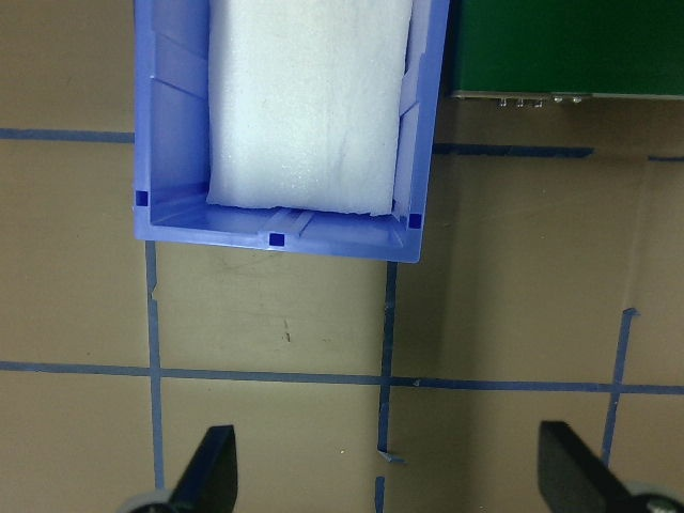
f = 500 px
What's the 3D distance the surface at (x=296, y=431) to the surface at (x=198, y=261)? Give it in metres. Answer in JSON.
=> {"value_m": 0.210}
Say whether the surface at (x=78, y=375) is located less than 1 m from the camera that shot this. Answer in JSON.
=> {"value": true}
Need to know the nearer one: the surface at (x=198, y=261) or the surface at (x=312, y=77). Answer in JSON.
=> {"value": "surface at (x=312, y=77)"}
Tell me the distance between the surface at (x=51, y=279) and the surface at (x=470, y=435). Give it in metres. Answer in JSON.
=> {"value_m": 0.465}
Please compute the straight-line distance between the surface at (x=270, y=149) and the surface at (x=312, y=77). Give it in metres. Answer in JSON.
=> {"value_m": 0.071}
